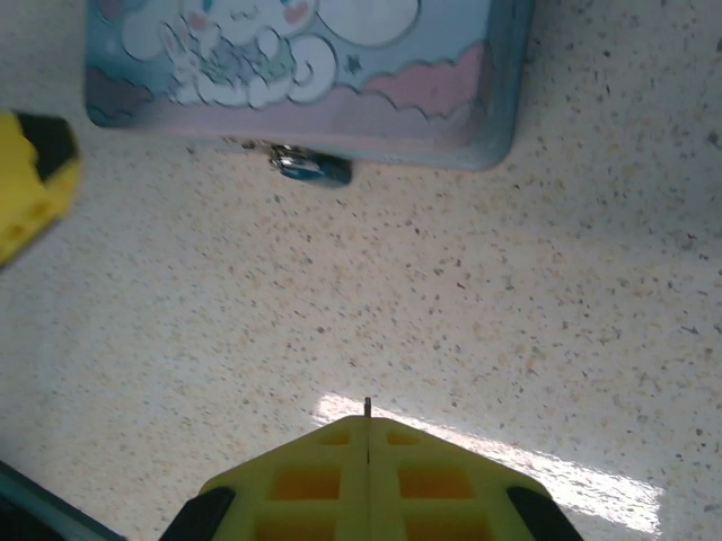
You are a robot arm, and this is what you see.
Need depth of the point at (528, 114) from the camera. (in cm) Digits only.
18.0
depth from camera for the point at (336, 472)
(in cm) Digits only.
7.0
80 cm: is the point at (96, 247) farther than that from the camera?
Nope
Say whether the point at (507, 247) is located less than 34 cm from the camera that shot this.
Yep
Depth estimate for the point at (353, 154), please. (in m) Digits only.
0.201
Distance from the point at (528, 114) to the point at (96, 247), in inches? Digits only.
11.6
